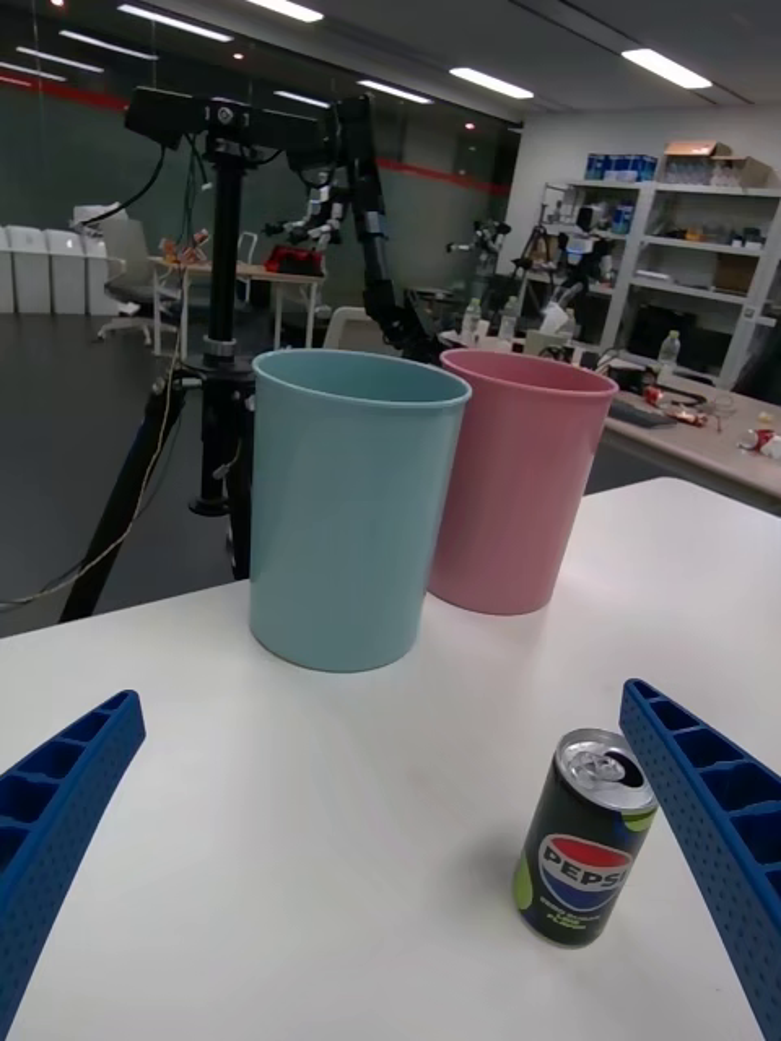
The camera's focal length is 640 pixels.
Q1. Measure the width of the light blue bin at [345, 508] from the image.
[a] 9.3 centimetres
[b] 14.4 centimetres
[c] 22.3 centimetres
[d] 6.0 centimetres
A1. [b]

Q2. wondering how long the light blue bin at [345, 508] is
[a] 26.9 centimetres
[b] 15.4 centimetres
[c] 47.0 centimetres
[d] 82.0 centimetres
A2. [a]

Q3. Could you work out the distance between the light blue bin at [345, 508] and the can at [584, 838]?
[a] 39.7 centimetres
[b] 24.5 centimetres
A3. [b]

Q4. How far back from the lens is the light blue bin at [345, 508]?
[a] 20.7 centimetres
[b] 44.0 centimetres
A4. [b]

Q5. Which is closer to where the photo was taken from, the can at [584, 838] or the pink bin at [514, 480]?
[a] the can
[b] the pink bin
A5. [a]

